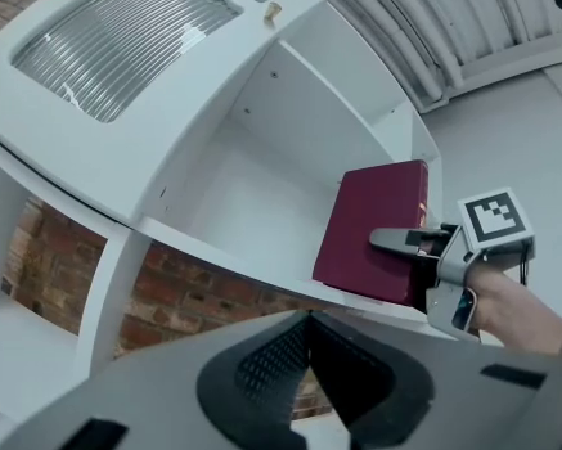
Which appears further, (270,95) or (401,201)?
(270,95)

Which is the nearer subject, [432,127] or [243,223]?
[243,223]

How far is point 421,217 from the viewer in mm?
222

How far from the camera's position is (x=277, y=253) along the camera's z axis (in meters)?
0.487

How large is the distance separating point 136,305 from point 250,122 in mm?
492

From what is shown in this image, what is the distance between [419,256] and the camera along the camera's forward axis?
0.601 feet

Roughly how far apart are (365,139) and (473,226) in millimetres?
284

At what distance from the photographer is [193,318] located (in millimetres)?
435

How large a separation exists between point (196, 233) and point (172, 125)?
281 mm

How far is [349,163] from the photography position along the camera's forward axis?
1.466 feet

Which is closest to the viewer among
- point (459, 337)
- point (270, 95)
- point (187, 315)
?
point (459, 337)

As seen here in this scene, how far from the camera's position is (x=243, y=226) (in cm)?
45.1

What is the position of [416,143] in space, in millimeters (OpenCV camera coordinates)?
(510, -315, 598)

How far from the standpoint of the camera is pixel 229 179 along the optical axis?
0.439m

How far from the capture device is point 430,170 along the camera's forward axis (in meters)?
0.616

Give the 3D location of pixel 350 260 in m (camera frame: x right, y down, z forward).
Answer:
(0.104, 0.055, 0.279)

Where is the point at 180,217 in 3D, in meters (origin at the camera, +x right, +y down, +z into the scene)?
(-0.207, -0.013, 0.386)

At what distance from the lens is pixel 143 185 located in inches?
5.53

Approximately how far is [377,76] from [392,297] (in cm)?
62.1

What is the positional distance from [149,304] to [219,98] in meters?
0.434

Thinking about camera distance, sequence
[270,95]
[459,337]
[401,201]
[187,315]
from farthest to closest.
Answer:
[187,315]
[270,95]
[401,201]
[459,337]

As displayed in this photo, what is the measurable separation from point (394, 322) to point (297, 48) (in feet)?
3.026

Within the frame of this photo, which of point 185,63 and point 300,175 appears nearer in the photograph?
point 185,63
